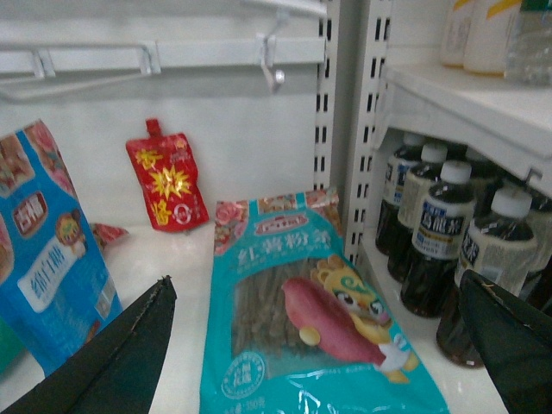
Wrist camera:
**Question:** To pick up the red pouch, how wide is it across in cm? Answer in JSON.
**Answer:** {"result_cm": 9.1}

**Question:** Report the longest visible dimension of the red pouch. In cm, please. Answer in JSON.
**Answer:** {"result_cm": 17.5}

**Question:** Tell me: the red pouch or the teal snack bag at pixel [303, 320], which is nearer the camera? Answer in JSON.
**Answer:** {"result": "teal snack bag"}

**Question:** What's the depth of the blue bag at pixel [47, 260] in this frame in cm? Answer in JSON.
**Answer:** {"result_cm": 28.6}

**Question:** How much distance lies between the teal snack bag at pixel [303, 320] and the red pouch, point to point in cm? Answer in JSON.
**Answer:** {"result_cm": 31.7}

